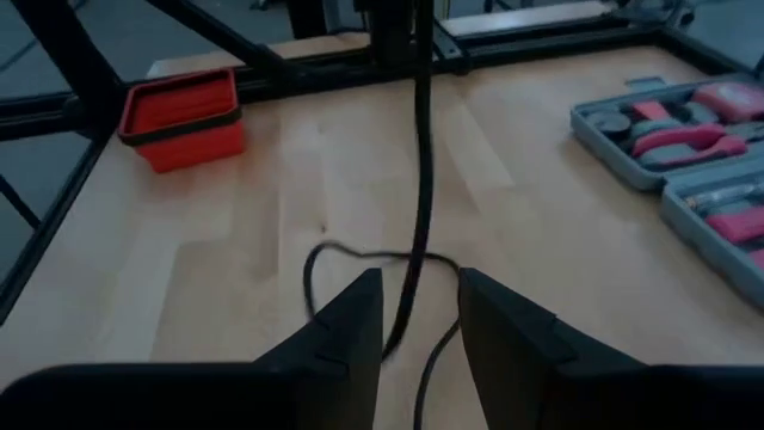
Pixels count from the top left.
Q: in the gripper frame, how should the end effector translate to align with the red-rimmed box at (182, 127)? Roughly is fine.

Left by 211 mm, then up by 6 mm.

From the wrist camera, does the tool case at (712, 201) show up left or right of the gripper?

Right.

From where this photo was taken, how far away is the tool case at (712, 201)? Roughly is fine.

298 mm.

How much approach distance remains between the fingertips and the red-rimmed box? Roughly is fine.

288 mm.

